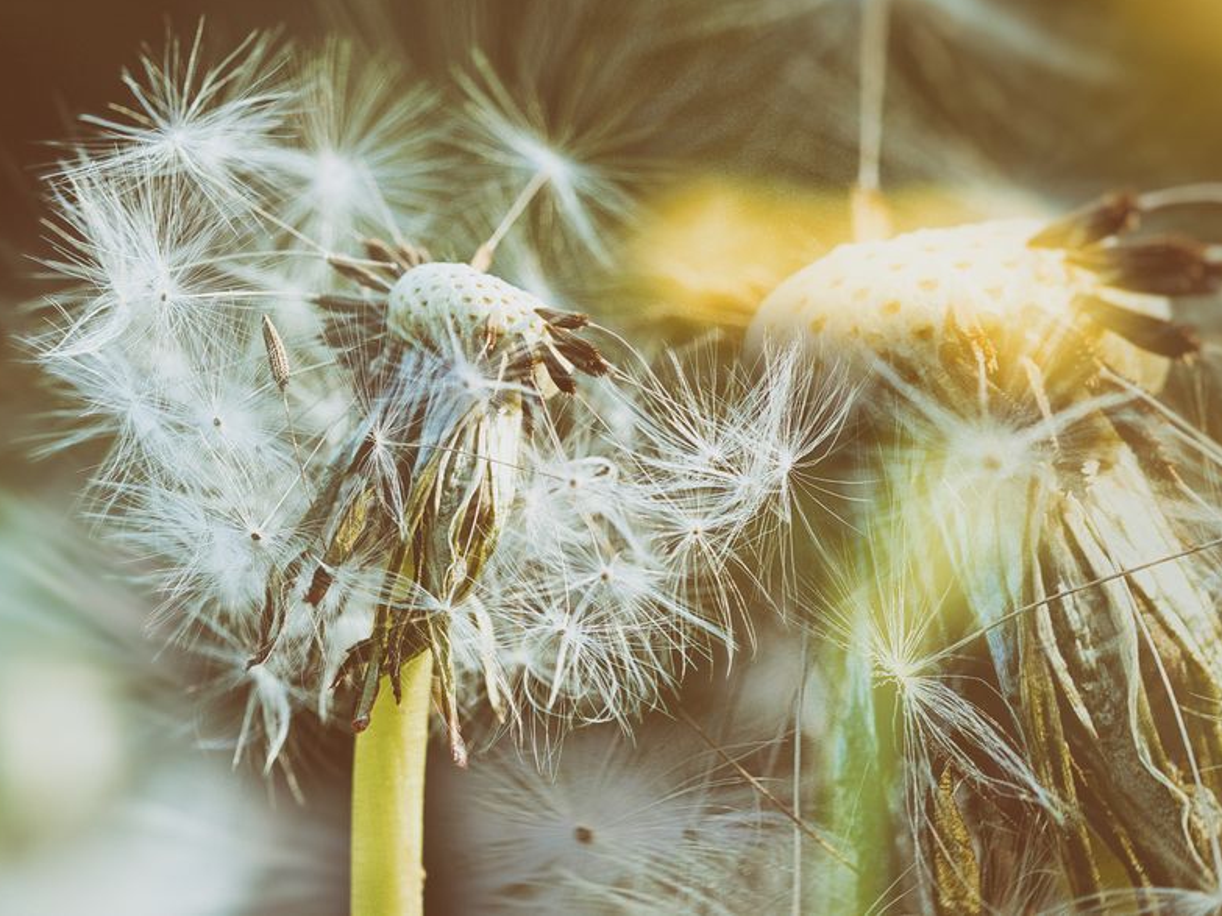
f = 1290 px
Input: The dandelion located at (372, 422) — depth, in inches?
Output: 2.6 inches
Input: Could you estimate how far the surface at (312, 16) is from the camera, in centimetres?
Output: 7.1 centimetres
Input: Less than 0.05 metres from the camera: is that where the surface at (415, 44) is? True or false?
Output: False
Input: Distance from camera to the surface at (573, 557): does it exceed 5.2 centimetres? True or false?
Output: True
